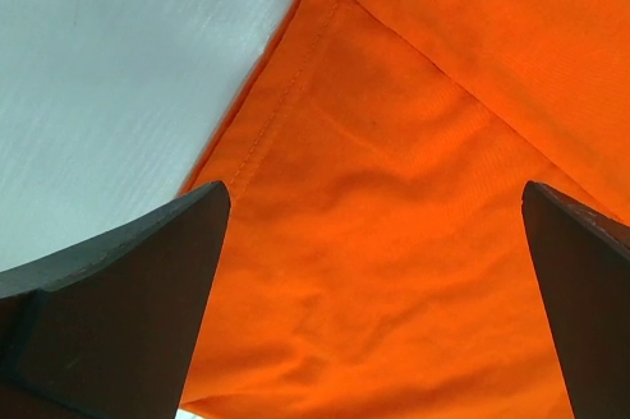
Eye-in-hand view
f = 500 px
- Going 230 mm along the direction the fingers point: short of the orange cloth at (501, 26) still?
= no
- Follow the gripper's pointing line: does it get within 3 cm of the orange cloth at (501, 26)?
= no
